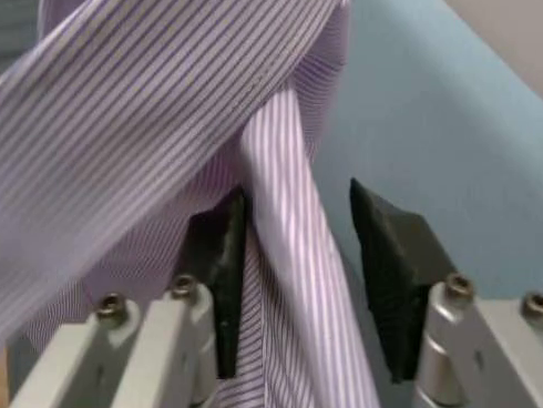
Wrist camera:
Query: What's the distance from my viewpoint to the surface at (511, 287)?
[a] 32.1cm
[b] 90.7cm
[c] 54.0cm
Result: [c]
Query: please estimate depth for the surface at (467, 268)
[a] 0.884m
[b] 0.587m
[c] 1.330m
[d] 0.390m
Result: [b]
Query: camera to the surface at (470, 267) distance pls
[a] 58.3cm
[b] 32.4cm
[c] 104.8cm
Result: [a]
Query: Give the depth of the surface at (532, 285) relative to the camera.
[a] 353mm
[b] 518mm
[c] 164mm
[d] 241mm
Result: [b]
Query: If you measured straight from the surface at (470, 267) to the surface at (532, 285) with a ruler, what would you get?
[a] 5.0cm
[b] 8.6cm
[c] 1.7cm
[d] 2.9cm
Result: [b]
